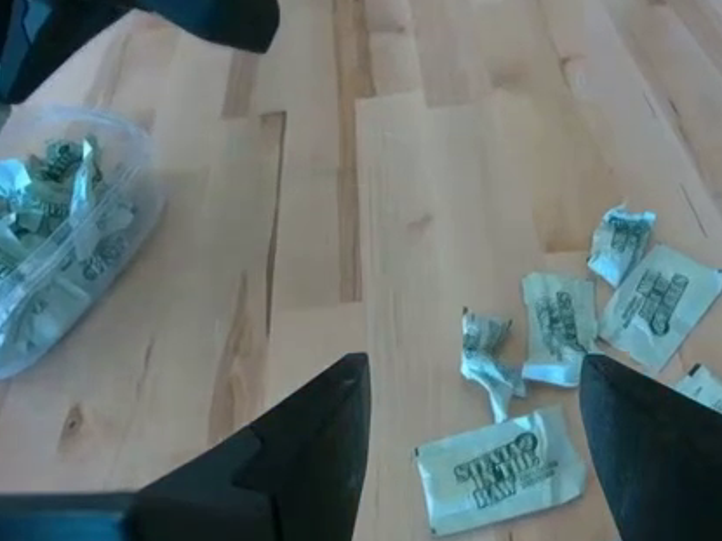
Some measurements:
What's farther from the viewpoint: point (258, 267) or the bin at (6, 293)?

Point (258, 267).

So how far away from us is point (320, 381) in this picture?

Around 92 mm.

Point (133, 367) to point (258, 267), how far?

Around 73 mm.

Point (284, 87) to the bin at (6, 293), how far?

Around 208 mm.

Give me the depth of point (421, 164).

Around 313 mm.

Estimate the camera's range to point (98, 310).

Around 291 mm.

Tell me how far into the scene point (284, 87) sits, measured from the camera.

Around 380 mm.

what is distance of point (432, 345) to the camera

Around 243 mm.

